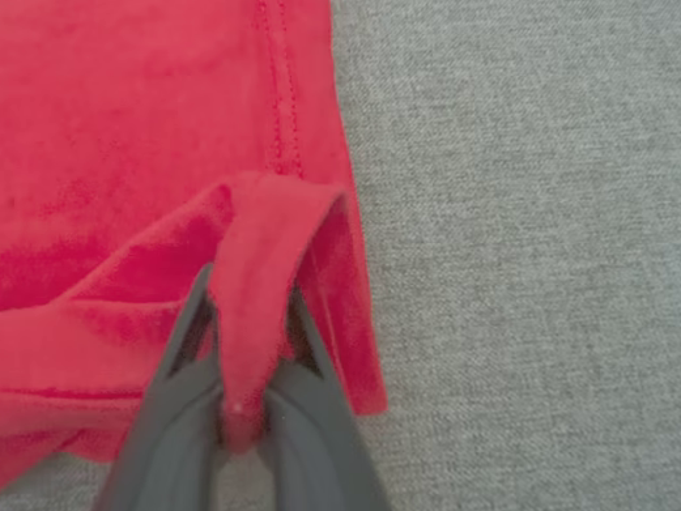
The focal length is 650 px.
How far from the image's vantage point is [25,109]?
0.490 feet

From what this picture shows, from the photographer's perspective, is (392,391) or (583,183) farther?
(583,183)

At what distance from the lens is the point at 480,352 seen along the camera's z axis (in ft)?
0.47

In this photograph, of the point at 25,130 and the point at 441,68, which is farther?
the point at 441,68

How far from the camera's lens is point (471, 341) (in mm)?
144

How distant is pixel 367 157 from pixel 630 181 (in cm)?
6.3

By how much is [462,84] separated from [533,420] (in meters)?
0.08

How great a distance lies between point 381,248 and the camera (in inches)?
5.89

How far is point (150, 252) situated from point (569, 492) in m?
0.10

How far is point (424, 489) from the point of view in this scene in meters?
0.13

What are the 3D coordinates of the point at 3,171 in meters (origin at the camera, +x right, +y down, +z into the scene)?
(-0.079, -0.020, 0.142)

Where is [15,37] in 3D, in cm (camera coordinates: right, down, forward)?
(-8.6, -5.8, 15.7)

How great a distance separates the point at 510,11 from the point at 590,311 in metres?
0.09

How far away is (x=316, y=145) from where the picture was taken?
0.491 feet

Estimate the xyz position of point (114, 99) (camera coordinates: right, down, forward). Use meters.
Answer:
(-0.056, -0.039, 0.153)

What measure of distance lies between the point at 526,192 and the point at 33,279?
0.12 m

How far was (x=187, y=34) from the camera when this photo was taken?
161mm

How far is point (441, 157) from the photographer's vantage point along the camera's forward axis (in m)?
0.16

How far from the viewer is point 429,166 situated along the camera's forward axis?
15.8cm

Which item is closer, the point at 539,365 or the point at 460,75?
the point at 539,365

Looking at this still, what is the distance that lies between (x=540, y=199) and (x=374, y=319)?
5.0 centimetres
